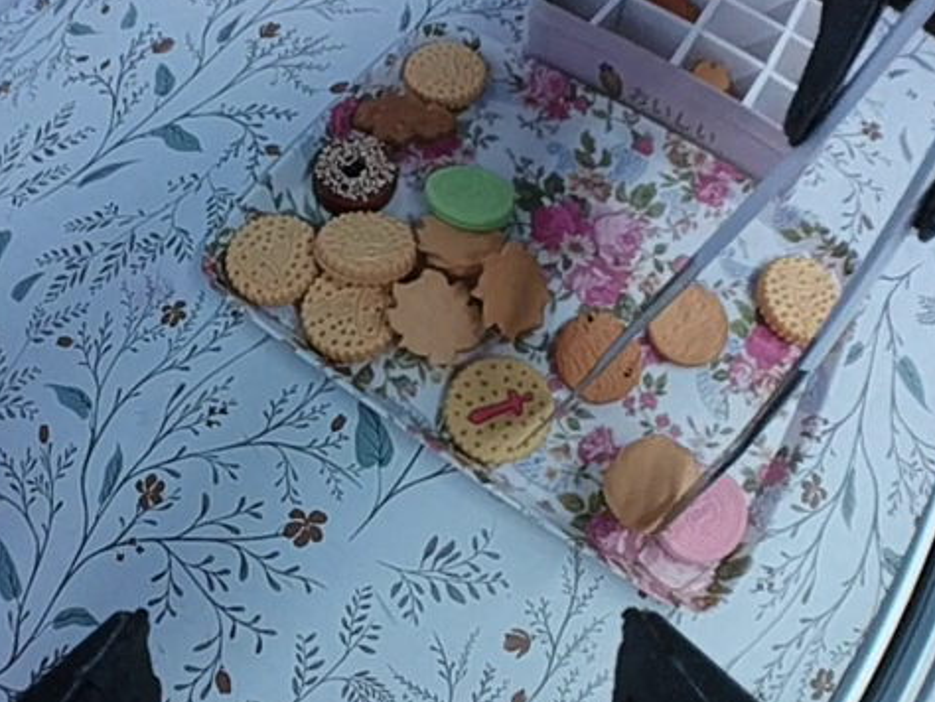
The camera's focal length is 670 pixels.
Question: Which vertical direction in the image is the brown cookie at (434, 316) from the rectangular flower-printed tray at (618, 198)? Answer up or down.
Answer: down

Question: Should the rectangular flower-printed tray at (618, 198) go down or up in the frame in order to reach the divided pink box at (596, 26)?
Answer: up

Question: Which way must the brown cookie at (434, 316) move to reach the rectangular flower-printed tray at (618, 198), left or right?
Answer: right

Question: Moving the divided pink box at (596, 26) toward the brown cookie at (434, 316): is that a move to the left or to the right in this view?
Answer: left

